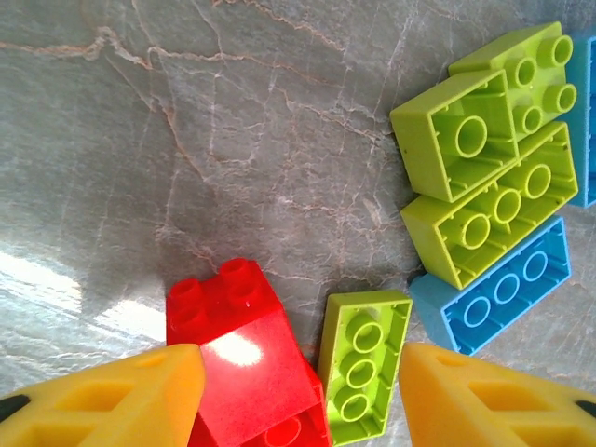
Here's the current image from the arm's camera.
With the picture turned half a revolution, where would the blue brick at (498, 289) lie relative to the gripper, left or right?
left
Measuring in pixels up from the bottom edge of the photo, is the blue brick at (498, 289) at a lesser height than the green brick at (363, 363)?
no
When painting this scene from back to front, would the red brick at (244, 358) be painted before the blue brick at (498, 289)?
no
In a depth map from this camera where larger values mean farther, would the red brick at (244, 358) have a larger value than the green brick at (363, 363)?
no
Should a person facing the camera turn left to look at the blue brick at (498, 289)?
yes
